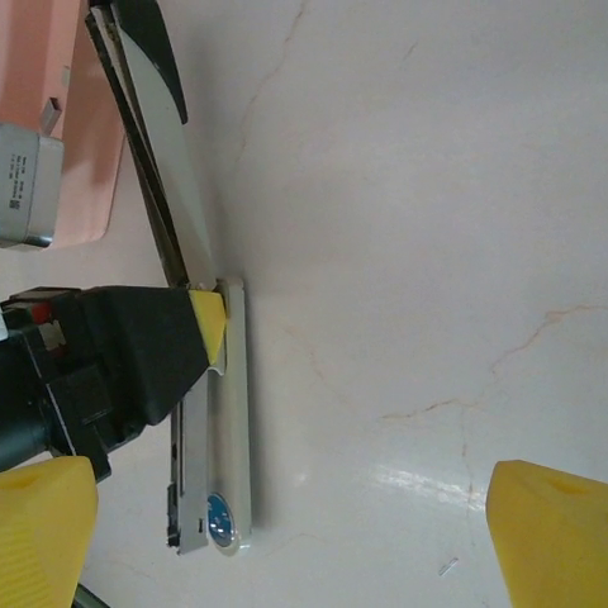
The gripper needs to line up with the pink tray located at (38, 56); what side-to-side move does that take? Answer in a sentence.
To be in line with the pink tray located at (38, 56), the fingertips should slide 0.186 meters to the left.
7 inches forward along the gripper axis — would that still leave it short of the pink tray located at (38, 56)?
Yes
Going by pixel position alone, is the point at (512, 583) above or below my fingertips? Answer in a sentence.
The point at (512, 583) appears below the fingertips in the image.
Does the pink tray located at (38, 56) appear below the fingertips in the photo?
No.
